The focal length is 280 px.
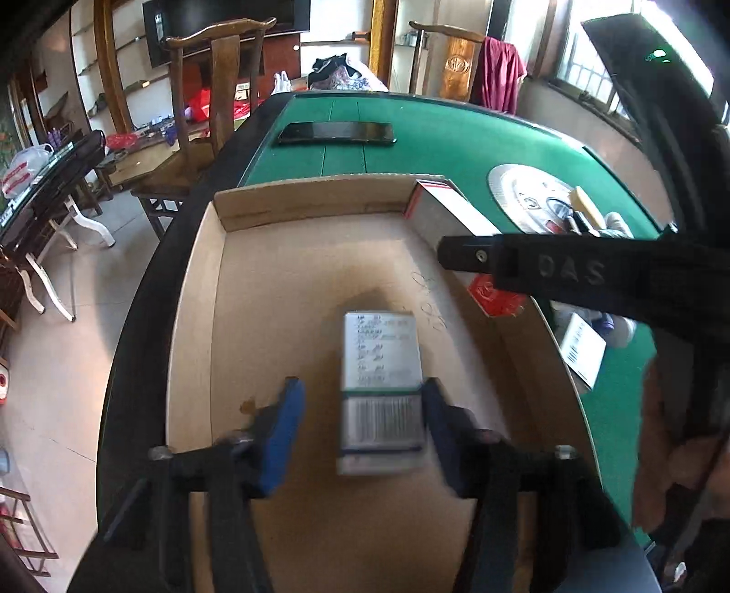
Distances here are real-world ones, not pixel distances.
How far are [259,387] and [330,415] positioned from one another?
4.3cm

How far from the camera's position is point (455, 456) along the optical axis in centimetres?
7.4

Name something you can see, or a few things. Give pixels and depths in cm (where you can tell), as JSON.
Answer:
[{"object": "barcode", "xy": [383, 422], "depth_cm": 11.0}, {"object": "shallow cardboard tray", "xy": [314, 196], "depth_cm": 20.8}, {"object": "red packet", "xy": [495, 296]}]

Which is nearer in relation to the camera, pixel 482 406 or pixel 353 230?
pixel 482 406

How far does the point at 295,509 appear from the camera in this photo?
111 millimetres

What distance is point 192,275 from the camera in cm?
15.1

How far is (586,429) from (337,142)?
0.38 metres

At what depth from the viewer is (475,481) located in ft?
0.21

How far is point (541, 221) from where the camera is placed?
0.844 feet

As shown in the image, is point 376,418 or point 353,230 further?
point 353,230

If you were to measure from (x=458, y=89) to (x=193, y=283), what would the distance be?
129.5cm

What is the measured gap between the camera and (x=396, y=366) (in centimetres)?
12.4

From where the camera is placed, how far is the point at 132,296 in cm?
102.2

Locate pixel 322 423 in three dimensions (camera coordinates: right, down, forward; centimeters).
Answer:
(-2.1, 6.0, 13.8)

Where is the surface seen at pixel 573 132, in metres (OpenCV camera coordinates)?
(1.265, -1.054, 1.079)

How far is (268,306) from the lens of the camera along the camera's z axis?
17.4 centimetres

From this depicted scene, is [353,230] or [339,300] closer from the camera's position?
[339,300]

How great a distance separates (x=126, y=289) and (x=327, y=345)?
58.07 inches
